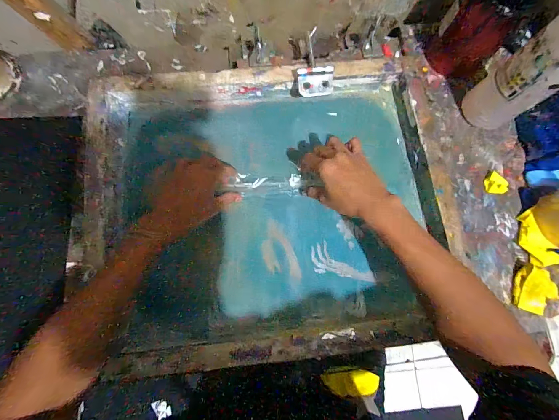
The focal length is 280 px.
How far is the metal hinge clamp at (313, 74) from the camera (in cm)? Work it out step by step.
Endpoints: (316, 26), (313, 97)
Real size ≈ 12.1 cm
Apparent size = √((316 − 313)² + (97 − 26)²) = 71 px
Depth = focal length × real size / apparent size = 280 × 12.1 / 71 = 47.7 cm
